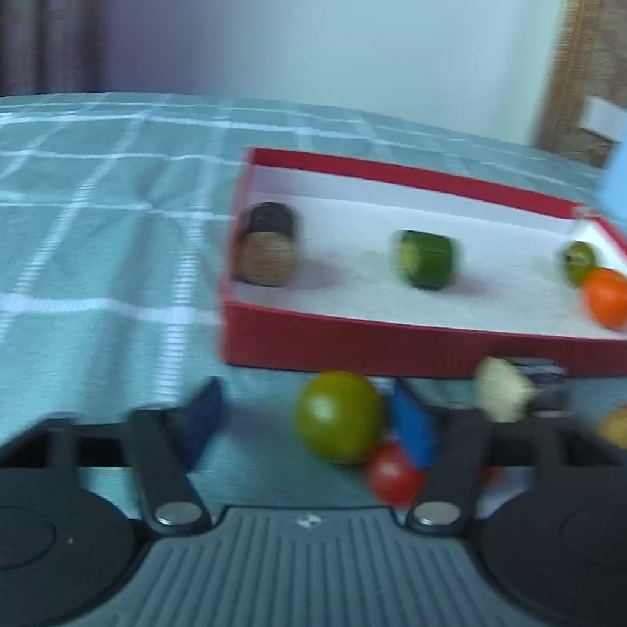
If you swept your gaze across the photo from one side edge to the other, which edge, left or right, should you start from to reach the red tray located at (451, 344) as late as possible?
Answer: Left.
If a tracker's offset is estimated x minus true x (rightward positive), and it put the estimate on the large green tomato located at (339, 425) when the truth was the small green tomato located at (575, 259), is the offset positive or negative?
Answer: Negative.
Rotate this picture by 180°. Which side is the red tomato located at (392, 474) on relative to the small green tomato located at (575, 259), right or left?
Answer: Right.
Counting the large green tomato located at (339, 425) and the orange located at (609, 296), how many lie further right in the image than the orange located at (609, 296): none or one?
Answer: None.
